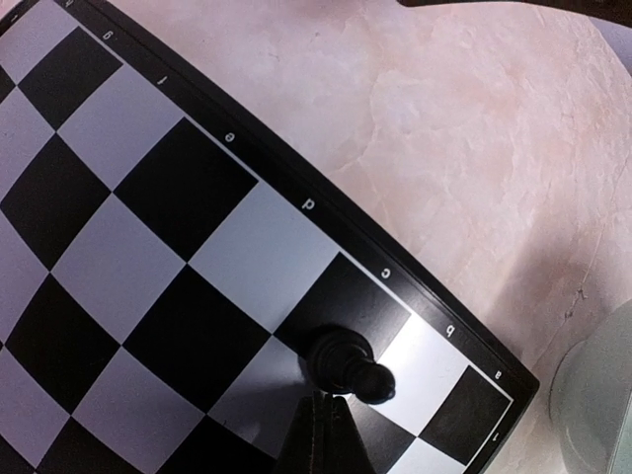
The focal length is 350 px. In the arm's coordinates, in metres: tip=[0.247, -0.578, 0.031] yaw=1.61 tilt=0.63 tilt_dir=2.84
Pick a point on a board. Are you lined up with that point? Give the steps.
Board: at (149, 197)
Going straight down, the gripper lands at: (318, 406)
Error right in the picture ≈ -0.050 m
Error up in the picture ≈ 0.062 m
Picture right, in the arm's axes = (cos(yaw), sin(yaw)) = (cos(1.61), sin(1.61)) = (-0.039, 0.999)
Picture up, in the arm's axes = (-sin(yaw), cos(yaw)) = (-0.999, -0.039)
Move = error right × picture right + error up × picture up = -0.050 × (-0.039, 0.999) + 0.062 × (-0.999, -0.039) = (-0.060, -0.052) m
Goal = tip + move = (0.247, -0.578) + (-0.060, -0.052) = (0.187, -0.630) m
Distance to move = √((-0.060)² + (-0.052)²) = 0.079 m
Lined up (within 0.02 m)? 0.079 ≥ 0.02, so no
